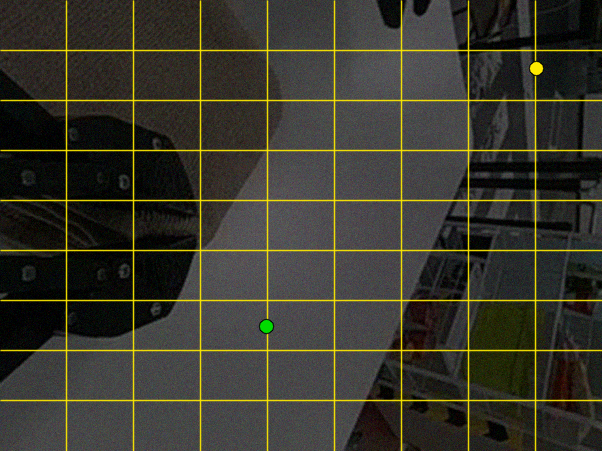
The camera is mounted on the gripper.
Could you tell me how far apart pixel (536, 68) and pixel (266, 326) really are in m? 6.4
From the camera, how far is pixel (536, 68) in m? 5.3
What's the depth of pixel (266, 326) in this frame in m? 0.4
